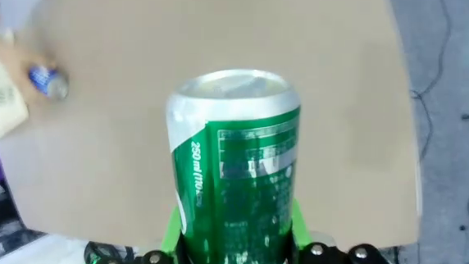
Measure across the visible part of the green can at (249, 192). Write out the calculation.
Physical size ≈ 5.1 cm
Edge pixels: (176, 192), (293, 192)
Size in pixels = 293 - 176 = 117 px
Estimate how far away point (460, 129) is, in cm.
101.7
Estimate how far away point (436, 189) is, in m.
1.109
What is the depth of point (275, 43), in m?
0.361
